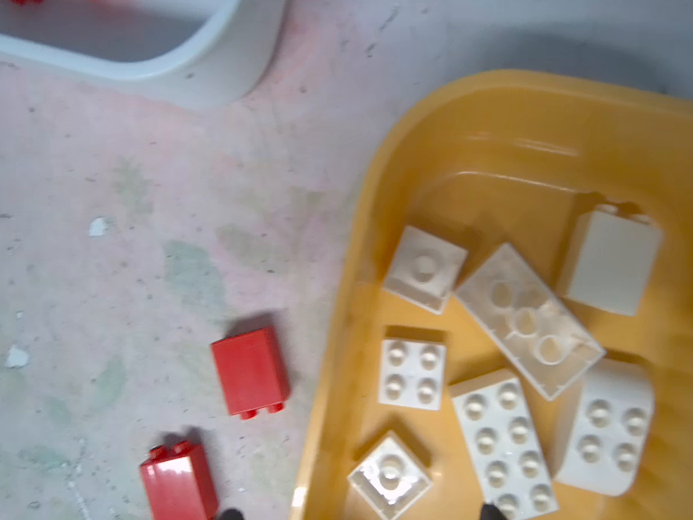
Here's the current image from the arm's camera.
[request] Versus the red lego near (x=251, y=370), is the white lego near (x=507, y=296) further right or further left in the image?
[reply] right
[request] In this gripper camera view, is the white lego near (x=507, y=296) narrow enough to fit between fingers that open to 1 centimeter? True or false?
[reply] false
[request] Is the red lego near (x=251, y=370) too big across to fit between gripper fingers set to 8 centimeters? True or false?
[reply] false
